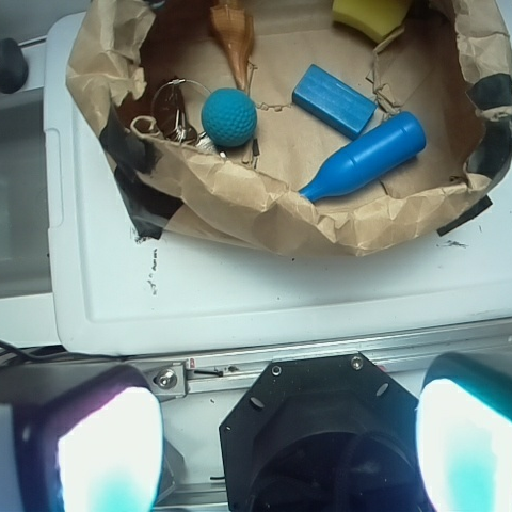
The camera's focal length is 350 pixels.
Input: Teleop here, how wide is the ball at pixel (x=228, y=116) so I can set the jaws, in cm?
Output: 4.1 cm
Input: Need depth of the ball at pixel (x=228, y=116) from the camera. Give it in cm.
Output: 25.5 cm
